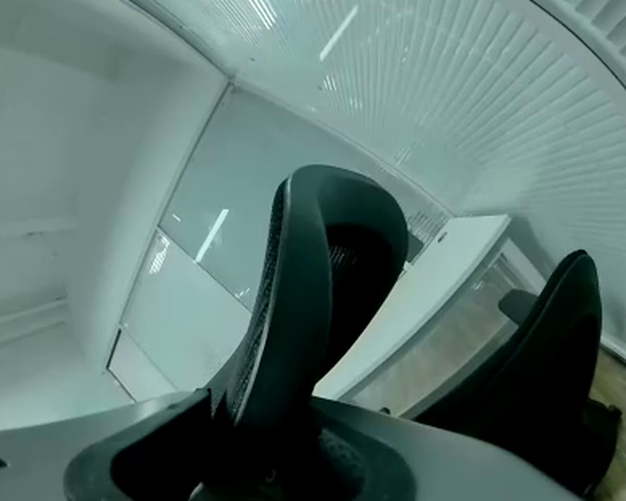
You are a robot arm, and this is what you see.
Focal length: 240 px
**Distance from camera: which is greater, the surface at [100, 66] or the surface at [44, 305]?**
the surface at [44, 305]

**Checking: how far is the surface at [145, 384] from my camera right now?**
about 2.01 m

**depth from camera for the surface at [274, 192]**
about 1.56 m

